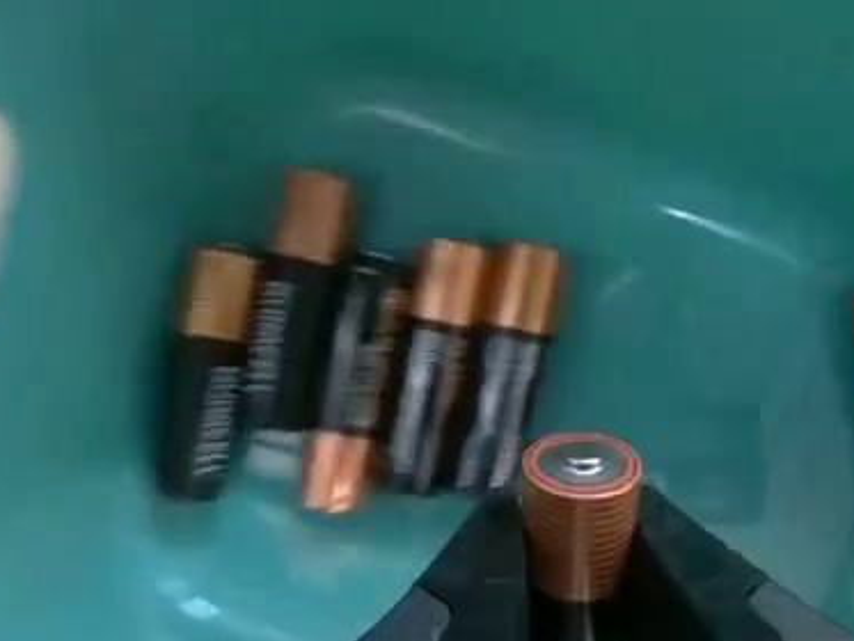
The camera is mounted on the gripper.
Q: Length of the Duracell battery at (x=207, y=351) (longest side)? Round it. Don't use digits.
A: Five centimetres.
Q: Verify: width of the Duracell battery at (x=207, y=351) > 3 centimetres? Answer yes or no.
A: No.
